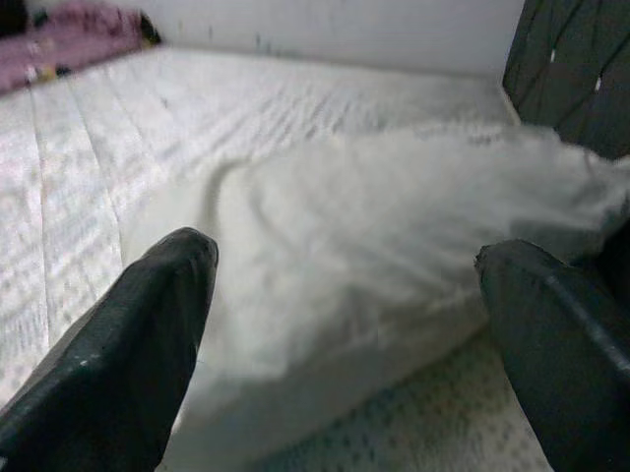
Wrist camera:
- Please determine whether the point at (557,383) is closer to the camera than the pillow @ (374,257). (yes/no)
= yes
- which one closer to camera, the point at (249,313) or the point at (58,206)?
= point at (249,313)
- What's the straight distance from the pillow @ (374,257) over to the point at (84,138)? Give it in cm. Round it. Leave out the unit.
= 77
